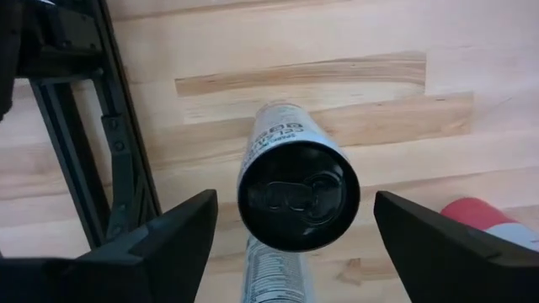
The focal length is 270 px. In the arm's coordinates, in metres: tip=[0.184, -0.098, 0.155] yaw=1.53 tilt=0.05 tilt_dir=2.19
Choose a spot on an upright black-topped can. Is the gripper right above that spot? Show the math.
Upright black-topped can: at (299, 195)
Spot straight below the gripper: (294, 191)
Gap right in the image ≈ 0.002 m
Gap up in the image ≈ -0.002 m
Image right, in the arm's axes = (cos(yaw), sin(yaw)) = (cos(1.53), sin(1.53)) = (0.041, 0.999)
Image up, in the arm's axes = (-sin(yaw), cos(yaw)) = (-0.999, 0.041)
Move = gap right * image right + gap up * image up = 0.002 * (0.041, 0.999) + (-0.002) * (-0.999, 0.041) = (0.002, 0.002) m
Goal = tip + move = (0.184, -0.098) + (0.002, 0.002) = (0.186, -0.096) m
Distance to move = sqrt(0.002^2 + 0.002^2) = 0.003 m
Lined up (within 0.02 m)? 0.003 < 0.02, so yes
